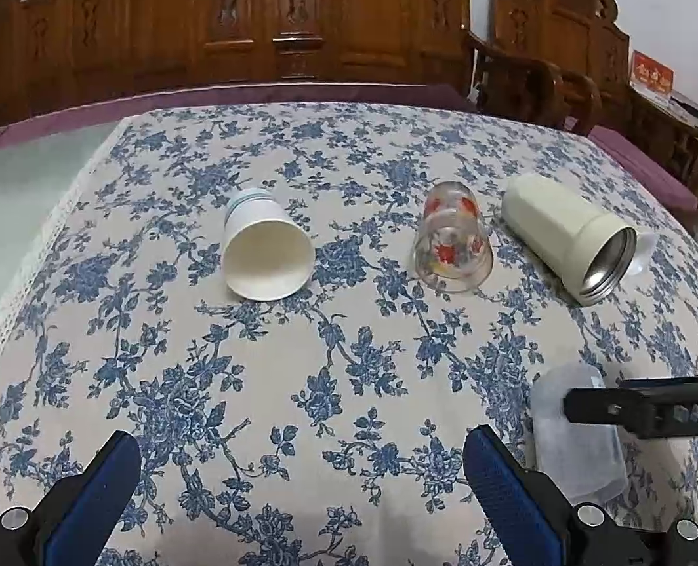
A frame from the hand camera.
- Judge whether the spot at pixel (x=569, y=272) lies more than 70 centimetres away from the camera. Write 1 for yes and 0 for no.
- 0
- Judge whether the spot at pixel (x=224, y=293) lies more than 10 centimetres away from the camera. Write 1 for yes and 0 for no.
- 1
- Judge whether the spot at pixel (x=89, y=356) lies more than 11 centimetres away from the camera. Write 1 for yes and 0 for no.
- 1
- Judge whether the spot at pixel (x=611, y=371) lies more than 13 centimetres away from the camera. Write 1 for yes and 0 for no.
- 1
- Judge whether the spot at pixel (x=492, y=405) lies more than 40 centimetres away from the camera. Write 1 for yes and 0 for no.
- 0
